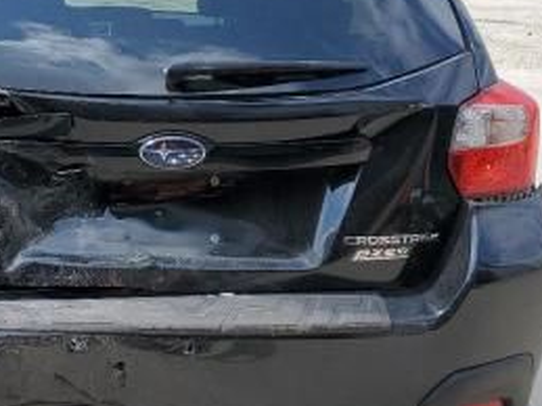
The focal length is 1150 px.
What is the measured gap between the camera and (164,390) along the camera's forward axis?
2524mm

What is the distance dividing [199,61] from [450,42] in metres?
0.70

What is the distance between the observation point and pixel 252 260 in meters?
2.65

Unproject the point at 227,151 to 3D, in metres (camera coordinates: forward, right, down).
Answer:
(2.60, -0.10, -0.12)

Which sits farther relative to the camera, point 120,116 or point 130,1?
point 130,1

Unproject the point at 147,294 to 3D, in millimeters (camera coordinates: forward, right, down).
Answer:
(2601, -280, 208)

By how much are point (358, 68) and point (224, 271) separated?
0.60 meters

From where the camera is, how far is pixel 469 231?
283cm

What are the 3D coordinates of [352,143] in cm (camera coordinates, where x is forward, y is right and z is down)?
(269, 19, -14)

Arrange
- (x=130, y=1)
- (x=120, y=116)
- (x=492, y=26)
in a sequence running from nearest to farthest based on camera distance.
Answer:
1. (x=120, y=116)
2. (x=130, y=1)
3. (x=492, y=26)

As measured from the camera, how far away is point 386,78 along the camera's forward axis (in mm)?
2797

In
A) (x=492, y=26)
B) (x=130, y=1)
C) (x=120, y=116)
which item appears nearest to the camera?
(x=120, y=116)

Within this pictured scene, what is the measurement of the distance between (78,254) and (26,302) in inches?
6.4

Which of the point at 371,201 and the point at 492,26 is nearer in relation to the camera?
the point at 371,201

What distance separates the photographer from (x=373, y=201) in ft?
8.93

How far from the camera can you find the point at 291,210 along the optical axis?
2691 millimetres

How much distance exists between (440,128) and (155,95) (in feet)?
2.28

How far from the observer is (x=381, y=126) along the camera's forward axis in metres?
2.72

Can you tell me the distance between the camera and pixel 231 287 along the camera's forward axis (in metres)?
2.64

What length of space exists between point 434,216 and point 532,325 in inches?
14.8

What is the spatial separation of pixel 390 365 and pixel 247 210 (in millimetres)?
475

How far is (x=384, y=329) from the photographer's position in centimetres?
264

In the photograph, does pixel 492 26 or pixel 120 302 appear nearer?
pixel 120 302
